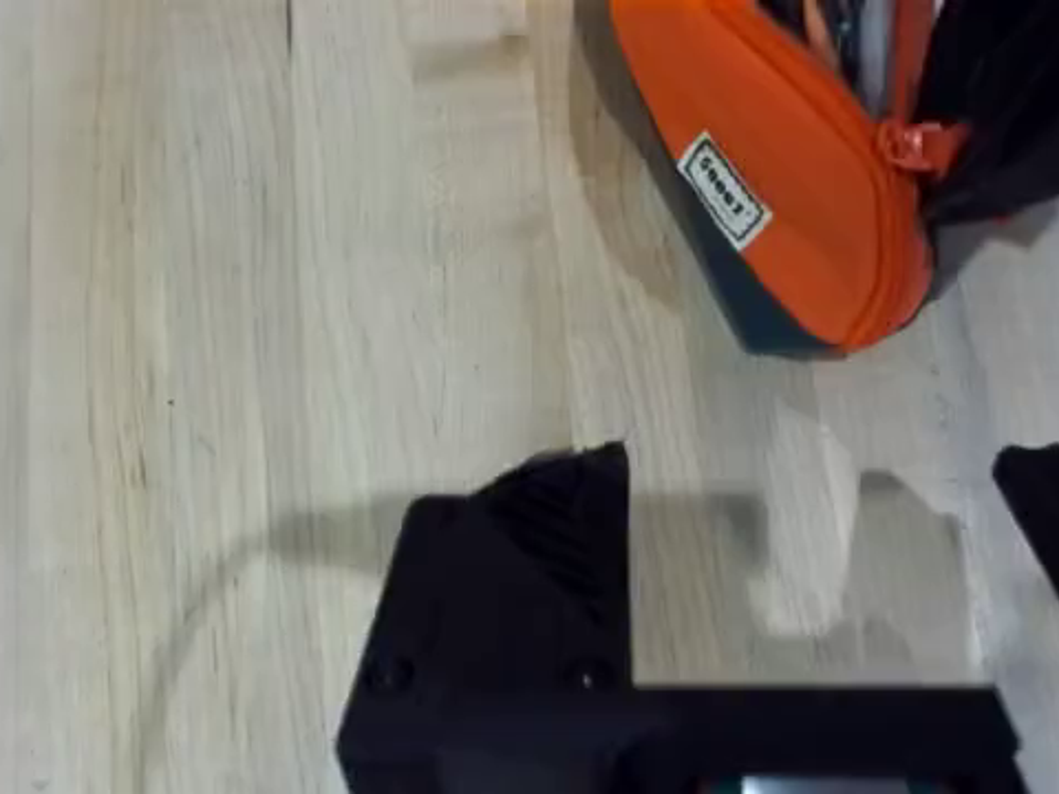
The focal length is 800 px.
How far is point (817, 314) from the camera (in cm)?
26.0
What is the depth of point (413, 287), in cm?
29.3
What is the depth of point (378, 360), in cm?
28.7
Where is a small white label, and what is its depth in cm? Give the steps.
Location: (740, 212)
Edges: (689, 149), (756, 234)
Size in the image = √((756 − 689)² + (234 − 149)²) = 108 px
True size ≈ 3.5 cm
Depth = focal length × true size ÷ size in the image = 800 × 3.5 ÷ 108 = 25.9 cm
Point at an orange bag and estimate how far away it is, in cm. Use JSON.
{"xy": [804, 173], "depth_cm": 23.6}
